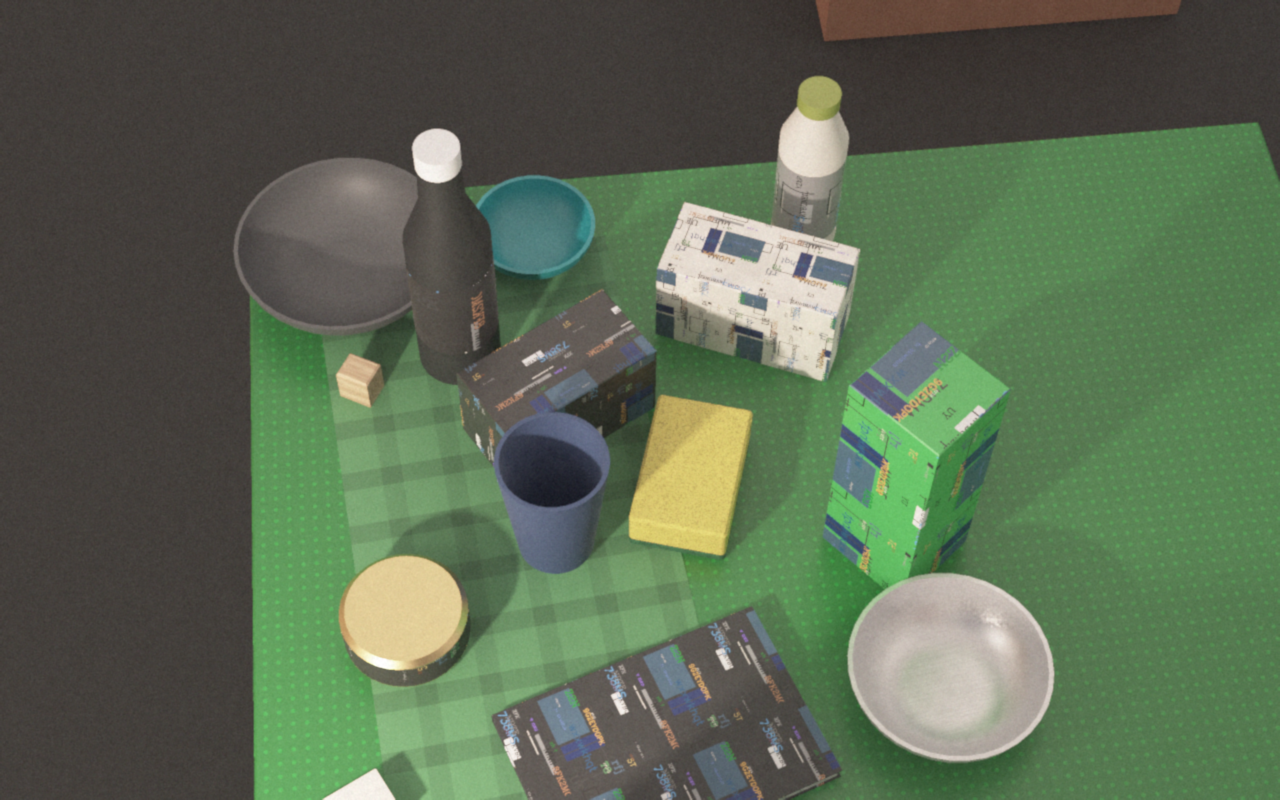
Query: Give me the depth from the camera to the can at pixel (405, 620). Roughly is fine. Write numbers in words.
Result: one hundred thirty-two centimetres
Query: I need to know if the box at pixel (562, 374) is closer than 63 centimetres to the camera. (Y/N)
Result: N
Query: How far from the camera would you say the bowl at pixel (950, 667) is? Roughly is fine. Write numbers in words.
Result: one hundred thirty-four centimetres
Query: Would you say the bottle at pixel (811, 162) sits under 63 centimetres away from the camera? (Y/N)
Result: N
